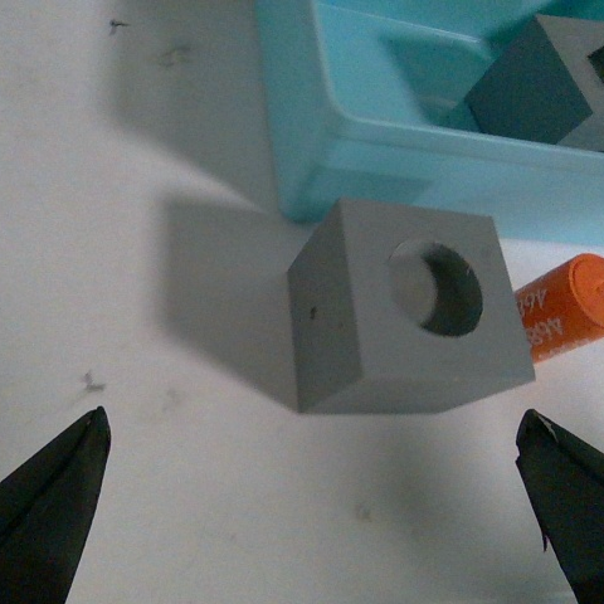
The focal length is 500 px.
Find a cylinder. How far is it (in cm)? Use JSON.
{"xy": [574, 306], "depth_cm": 26.4}
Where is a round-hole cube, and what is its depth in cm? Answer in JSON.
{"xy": [404, 307], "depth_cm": 23.0}
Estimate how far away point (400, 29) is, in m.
0.451
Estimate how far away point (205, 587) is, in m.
0.228
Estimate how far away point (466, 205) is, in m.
0.317
